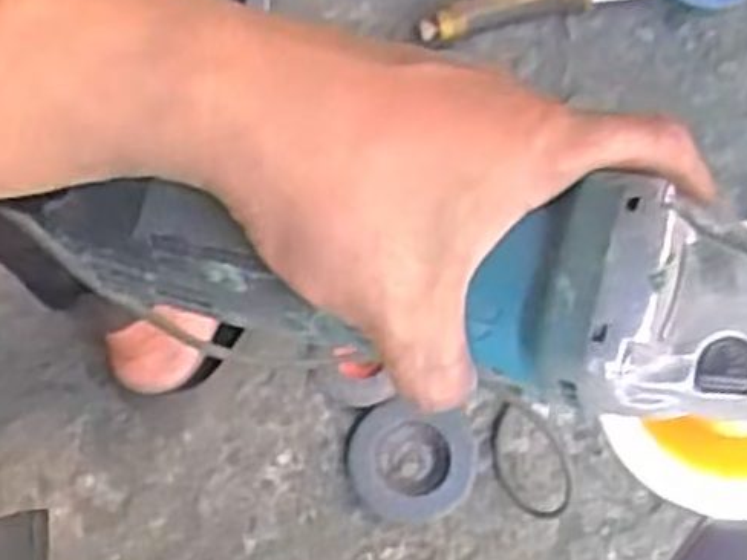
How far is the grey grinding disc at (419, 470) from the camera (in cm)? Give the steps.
Edge pixels: (343, 458), (478, 458)
Physical span ≈ 10.0 cm
Apparent span = 478 − 343 = 135 px
Focal length ≈ 1140 px
Depth = focal length × physical span / apparent span = 1140 × 10.0 / 135 = 84.4 cm
